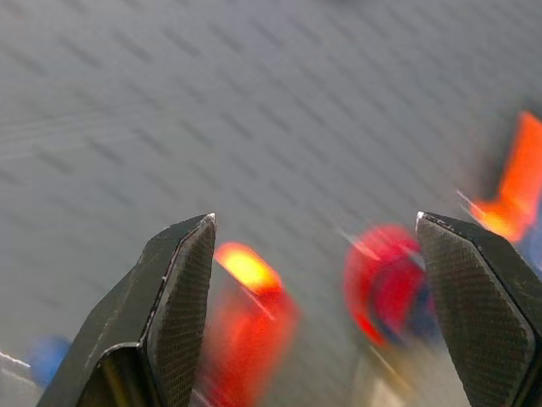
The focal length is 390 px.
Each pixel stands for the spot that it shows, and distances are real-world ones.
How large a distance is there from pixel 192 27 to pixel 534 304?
7.96 inches

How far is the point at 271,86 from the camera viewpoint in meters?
0.23

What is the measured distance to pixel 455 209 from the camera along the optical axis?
326 millimetres

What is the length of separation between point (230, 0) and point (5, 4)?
0.351 feet

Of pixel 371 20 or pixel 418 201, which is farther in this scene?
pixel 418 201

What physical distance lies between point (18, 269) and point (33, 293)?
1.7 cm

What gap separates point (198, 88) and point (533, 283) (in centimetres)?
19.1

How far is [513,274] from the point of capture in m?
0.07

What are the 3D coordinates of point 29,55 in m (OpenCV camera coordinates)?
(-0.115, -0.071, 0.183)

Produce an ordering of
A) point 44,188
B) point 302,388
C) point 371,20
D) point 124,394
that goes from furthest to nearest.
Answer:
point 302,388 > point 371,20 > point 44,188 > point 124,394

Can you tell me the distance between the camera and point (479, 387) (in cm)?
7.4

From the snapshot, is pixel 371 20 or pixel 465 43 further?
pixel 465 43

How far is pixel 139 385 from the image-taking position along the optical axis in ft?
0.21

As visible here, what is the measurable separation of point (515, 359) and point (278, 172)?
0.20 meters

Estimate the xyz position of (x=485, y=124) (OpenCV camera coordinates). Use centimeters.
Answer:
(17.7, -6.6, 31.1)

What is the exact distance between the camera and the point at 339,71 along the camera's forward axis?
0.808 ft

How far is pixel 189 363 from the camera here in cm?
8.2

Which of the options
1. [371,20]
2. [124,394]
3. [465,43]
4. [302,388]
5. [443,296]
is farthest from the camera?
[302,388]

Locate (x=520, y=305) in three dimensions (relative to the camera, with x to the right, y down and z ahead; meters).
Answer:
(0.042, 0.017, 0.065)

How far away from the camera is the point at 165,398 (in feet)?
0.22

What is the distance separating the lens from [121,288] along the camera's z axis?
0.07m

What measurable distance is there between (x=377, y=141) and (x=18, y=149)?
218 mm
